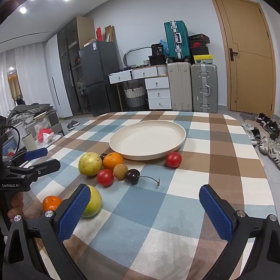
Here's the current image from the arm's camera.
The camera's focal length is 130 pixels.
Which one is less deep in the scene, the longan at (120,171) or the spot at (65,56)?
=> longan at (120,171)
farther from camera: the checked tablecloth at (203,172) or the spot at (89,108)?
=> spot at (89,108)
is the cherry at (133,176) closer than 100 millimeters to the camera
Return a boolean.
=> False
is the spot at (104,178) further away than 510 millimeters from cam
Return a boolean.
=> False
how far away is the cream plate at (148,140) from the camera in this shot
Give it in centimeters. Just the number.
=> 35.8
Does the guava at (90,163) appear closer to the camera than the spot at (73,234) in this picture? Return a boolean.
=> False
